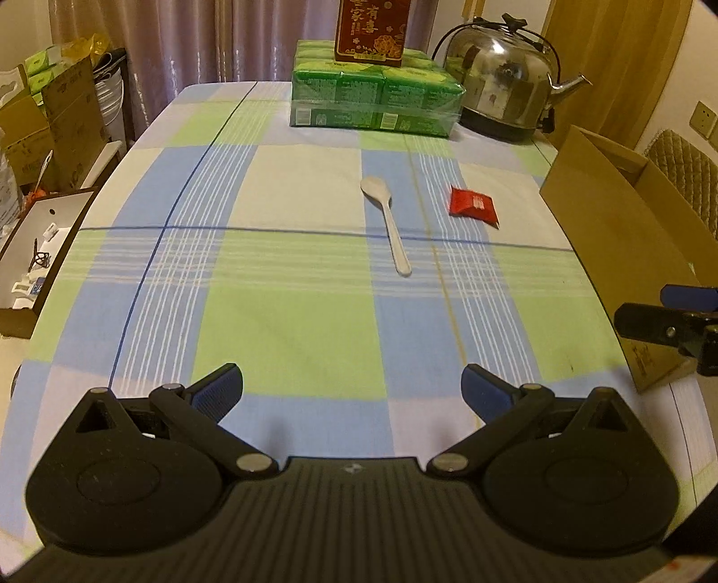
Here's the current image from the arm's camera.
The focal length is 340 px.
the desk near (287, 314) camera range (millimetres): 274
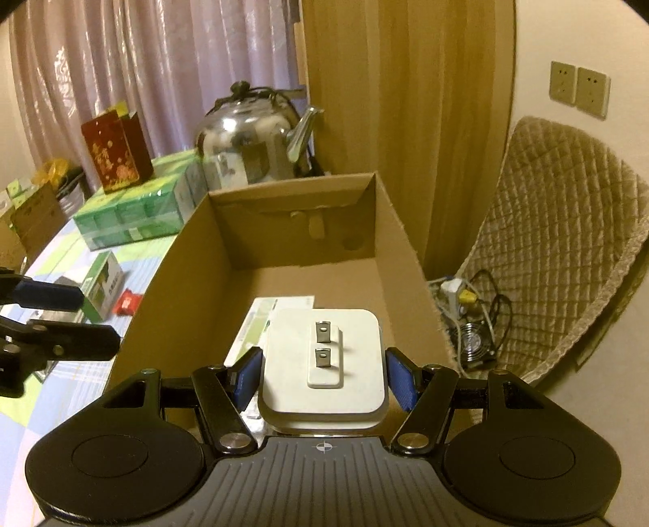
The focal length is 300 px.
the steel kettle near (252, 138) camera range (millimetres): 490
